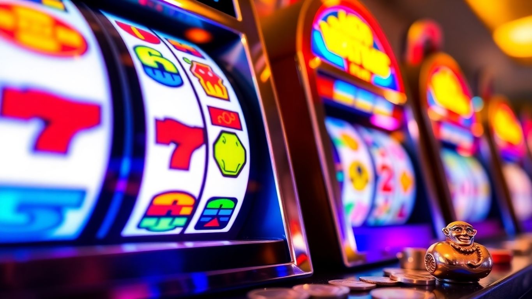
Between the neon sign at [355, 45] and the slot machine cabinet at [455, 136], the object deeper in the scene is the slot machine cabinet.
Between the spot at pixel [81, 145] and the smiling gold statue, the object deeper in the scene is the smiling gold statue.
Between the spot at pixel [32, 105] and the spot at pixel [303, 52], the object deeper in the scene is the spot at pixel [303, 52].
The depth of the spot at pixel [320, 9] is 0.884m.
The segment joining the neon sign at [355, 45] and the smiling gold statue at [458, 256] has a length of 0.387m.
